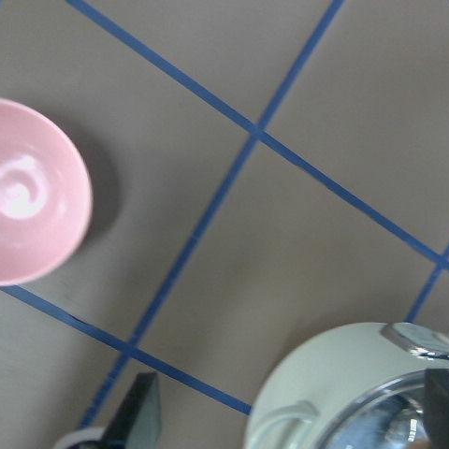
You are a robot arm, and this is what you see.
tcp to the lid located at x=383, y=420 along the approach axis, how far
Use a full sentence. In the pointing direction, the distance still to close between the jaws and the lid located at x=383, y=420 is 18.9 cm.
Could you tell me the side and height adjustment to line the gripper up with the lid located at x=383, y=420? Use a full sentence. Before approaching the lid located at x=383, y=420, the arm must first move 9.6 cm to the right and 12.6 cm down.
